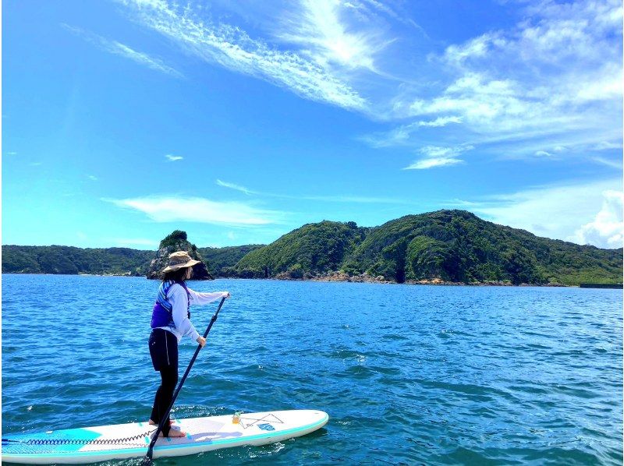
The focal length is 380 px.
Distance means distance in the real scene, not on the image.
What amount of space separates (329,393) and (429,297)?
67.1m

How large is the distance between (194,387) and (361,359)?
24.0 feet

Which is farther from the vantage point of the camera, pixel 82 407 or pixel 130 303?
pixel 130 303

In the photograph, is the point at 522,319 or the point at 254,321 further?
the point at 522,319

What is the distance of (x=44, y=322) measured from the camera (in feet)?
87.1

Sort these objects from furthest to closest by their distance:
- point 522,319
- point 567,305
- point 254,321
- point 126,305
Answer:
point 567,305 → point 126,305 → point 522,319 → point 254,321

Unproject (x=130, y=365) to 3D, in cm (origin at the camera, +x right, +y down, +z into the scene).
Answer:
(-700, 514, 1462)

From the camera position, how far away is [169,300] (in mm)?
7551

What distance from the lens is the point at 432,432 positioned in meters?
9.09

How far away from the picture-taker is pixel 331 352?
17828mm

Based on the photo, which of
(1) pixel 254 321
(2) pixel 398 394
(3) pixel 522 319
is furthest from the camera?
(3) pixel 522 319

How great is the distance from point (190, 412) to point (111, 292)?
7026 cm

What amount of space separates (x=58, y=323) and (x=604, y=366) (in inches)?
1237

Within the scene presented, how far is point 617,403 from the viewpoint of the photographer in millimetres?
11430

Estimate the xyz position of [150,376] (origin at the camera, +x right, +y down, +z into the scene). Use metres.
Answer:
(-5.64, 5.04, 13.27)

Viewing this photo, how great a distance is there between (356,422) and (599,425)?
6.21m

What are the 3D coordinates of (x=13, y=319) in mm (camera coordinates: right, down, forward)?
(-21719, 6331, 27562)

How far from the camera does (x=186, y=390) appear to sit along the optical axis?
11.9m

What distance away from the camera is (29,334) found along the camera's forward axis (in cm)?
2112

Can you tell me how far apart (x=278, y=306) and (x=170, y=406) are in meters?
37.0

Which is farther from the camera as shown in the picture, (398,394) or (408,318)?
(408,318)

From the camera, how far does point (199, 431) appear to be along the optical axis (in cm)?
851

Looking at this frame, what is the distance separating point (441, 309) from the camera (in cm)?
4481
